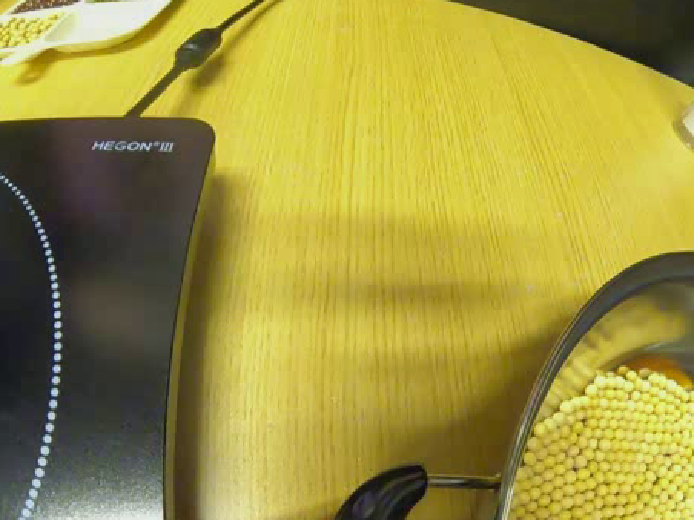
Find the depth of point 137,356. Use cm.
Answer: 13.7 cm
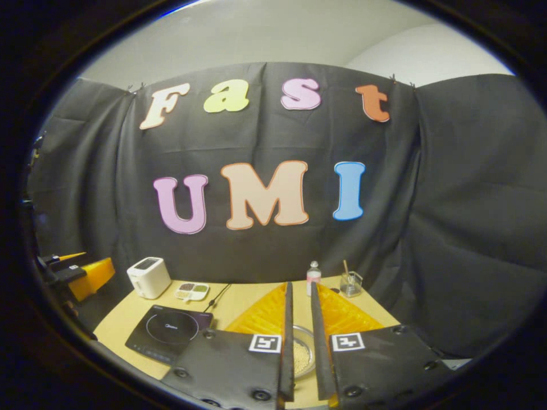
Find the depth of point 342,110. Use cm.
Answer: 81.7 cm
